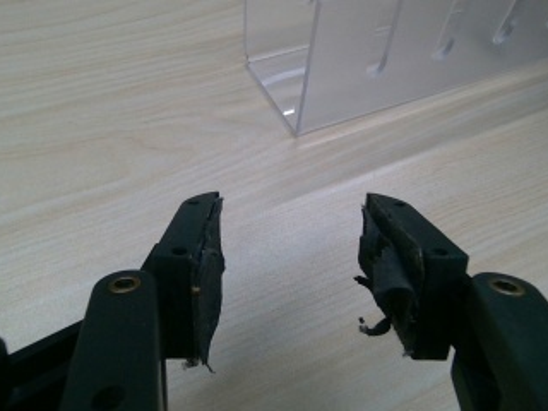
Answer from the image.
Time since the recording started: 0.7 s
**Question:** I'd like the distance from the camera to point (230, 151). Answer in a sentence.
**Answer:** The depth is 180 millimeters.

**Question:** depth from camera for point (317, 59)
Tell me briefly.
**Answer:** Estimated at 150 millimeters.

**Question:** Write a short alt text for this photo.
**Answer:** Open black gripper near a clear slotted stand

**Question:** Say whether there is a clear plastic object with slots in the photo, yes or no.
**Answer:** Yes, there is.

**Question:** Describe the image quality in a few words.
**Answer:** Slightly soft and grainy

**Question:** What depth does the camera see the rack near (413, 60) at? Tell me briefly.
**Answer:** Maybe 178 millimeters.

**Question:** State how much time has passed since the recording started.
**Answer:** 0.7 s have passed since the recording started.

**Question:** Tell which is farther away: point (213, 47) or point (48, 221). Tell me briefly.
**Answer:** Point (213, 47).

